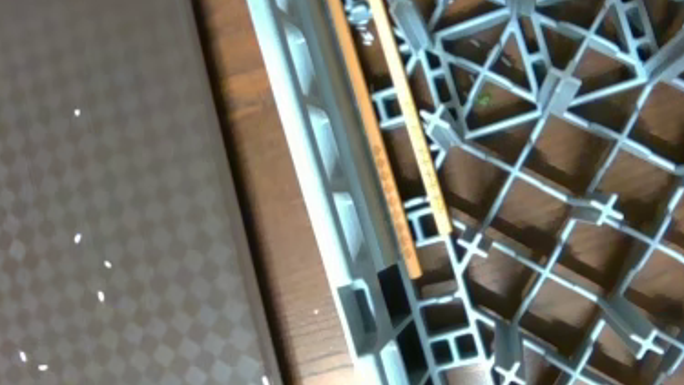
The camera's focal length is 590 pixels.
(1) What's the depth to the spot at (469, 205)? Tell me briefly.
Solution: It's 31.9 centimeters away.
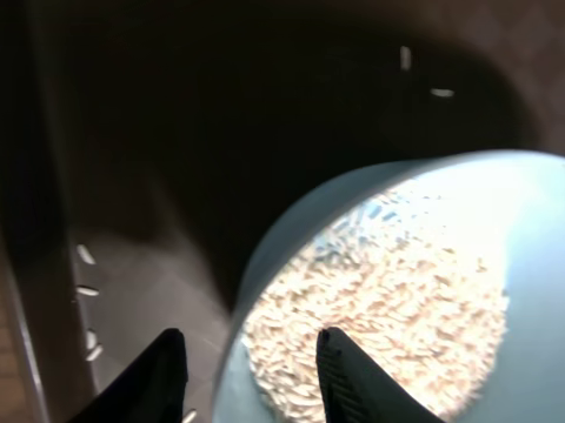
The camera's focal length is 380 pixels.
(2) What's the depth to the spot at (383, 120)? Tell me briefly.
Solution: It's 12.1 centimeters away.
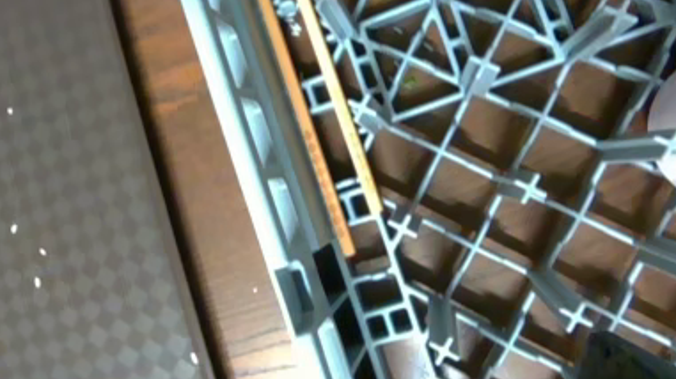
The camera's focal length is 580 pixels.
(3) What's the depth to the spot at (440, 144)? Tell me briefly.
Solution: It's 30.6 centimeters away.
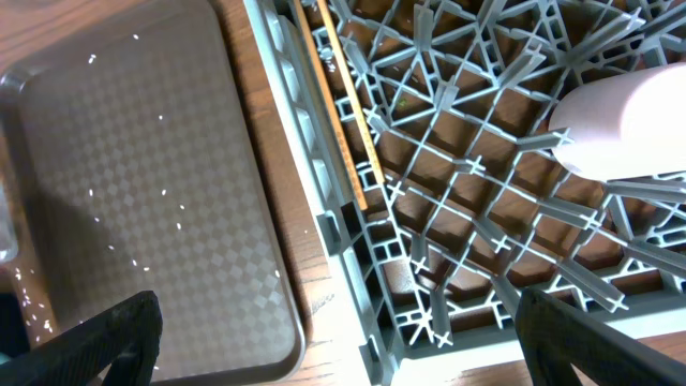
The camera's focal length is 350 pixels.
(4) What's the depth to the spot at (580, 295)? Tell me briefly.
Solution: It's 27.8 centimeters away.
